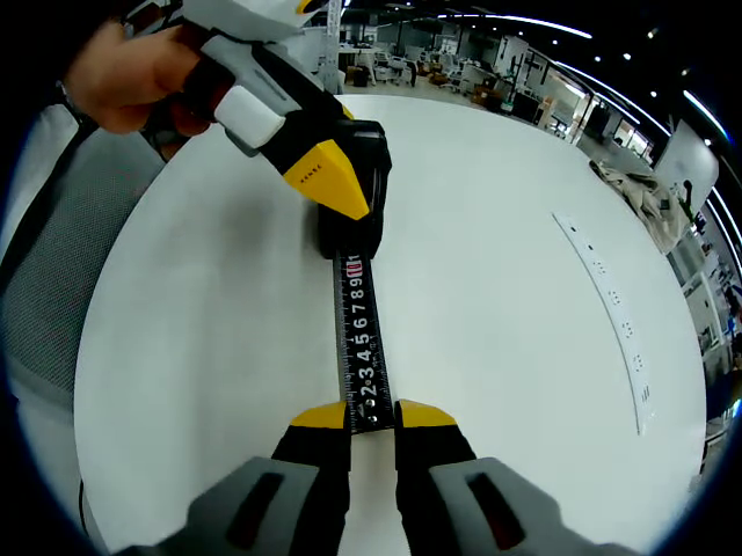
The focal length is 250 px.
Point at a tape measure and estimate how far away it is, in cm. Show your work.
Location: (356, 317)
Edges: (337, 345), (381, 338)
Size in pixels = √((381 − 337)² + (345 − 338)²) = 45 px
Physical size ≈ 2.4 cm
Depth = focal length × physical size ÷ size in pixels = 250 × 2.4 ÷ 45 = 13.3 cm
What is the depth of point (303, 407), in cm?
12.2
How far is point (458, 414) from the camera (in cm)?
12.6
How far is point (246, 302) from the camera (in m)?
0.153
